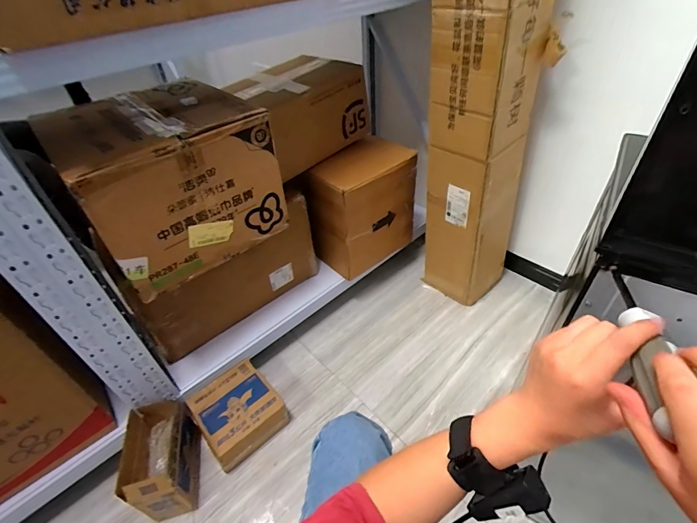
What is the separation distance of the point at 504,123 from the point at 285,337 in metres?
0.911

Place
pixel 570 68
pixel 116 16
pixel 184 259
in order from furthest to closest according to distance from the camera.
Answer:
pixel 570 68 > pixel 184 259 > pixel 116 16

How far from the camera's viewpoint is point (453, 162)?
1.051 metres

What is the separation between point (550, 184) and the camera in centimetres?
122.6

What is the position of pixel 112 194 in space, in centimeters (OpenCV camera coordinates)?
(-42.1, -11.9, 63.9)

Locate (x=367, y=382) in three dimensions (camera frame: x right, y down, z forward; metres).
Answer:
(0.058, 0.380, 1.127)

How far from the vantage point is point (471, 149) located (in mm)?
976

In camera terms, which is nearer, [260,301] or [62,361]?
[62,361]

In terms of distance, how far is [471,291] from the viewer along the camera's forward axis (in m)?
1.288

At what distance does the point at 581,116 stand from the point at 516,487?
3.797 feet

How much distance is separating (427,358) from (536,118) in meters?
0.846

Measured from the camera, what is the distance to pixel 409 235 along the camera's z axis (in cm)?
138.9

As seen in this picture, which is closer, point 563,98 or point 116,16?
point 116,16

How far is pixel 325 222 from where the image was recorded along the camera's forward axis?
1.128 m

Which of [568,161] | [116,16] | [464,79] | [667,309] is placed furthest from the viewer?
[568,161]

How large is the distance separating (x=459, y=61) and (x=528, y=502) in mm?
897

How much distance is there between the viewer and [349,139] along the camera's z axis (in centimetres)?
119.4

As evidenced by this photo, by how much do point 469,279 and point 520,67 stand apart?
2.178 feet

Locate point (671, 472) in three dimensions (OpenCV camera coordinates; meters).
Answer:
(0.188, 0.123, 0.208)

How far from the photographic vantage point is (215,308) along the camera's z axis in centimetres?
107.7

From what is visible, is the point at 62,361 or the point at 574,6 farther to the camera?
the point at 574,6

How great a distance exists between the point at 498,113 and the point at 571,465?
2.621 feet

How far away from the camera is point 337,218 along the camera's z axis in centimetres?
109.0
